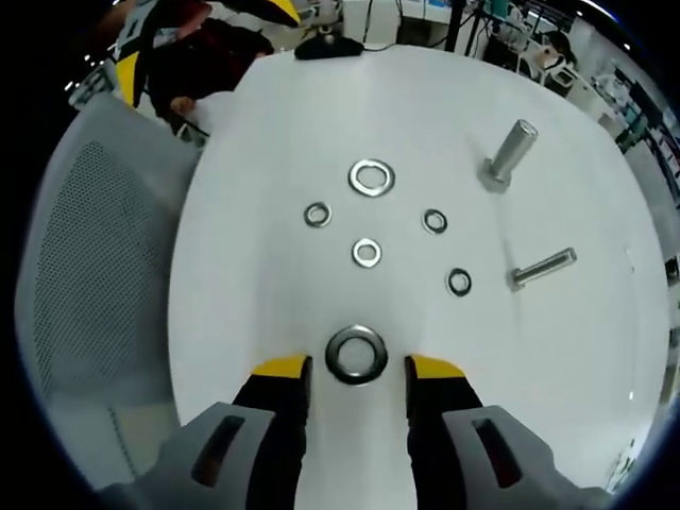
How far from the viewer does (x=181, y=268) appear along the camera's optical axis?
143mm

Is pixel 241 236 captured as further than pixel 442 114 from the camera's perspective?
No

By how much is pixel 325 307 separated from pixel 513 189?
189mm

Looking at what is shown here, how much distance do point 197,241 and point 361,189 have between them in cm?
13.4

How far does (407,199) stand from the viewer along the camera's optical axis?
0.153 m

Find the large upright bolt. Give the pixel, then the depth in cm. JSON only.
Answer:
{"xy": [509, 154], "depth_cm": 12.0}

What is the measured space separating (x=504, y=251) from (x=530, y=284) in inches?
1.39

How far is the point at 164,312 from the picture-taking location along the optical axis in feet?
0.446

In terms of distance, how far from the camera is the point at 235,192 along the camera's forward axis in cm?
16.1

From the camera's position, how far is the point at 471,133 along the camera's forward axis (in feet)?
0.589

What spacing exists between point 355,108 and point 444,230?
15.1 cm

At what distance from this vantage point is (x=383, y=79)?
214 mm

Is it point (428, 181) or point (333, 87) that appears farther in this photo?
point (333, 87)

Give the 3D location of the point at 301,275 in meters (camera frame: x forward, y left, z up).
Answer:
(0.138, 0.029, -0.010)

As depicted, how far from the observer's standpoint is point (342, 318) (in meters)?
0.129

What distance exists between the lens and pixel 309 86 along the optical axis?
0.210m

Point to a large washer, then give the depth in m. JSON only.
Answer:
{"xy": [356, 354], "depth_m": 0.122}

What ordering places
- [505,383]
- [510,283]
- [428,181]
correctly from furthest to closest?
[428,181]
[510,283]
[505,383]

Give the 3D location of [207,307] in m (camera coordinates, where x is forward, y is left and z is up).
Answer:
(0.133, 0.097, -0.033)
